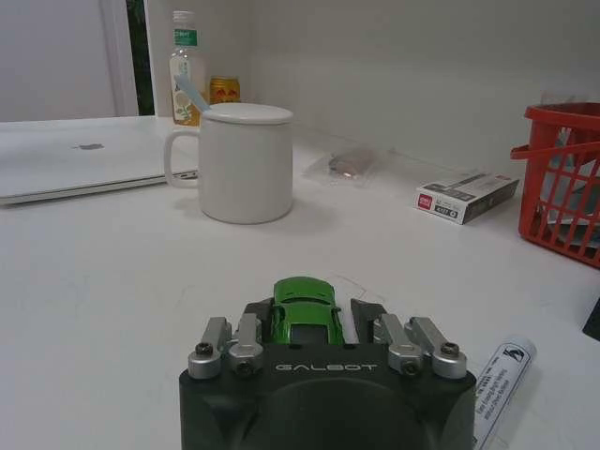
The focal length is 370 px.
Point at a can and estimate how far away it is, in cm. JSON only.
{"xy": [222, 90], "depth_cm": 75.9}
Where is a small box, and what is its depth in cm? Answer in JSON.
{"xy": [467, 195], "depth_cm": 37.8}
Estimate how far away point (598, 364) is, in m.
0.20
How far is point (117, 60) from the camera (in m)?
1.99
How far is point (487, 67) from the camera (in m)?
0.48
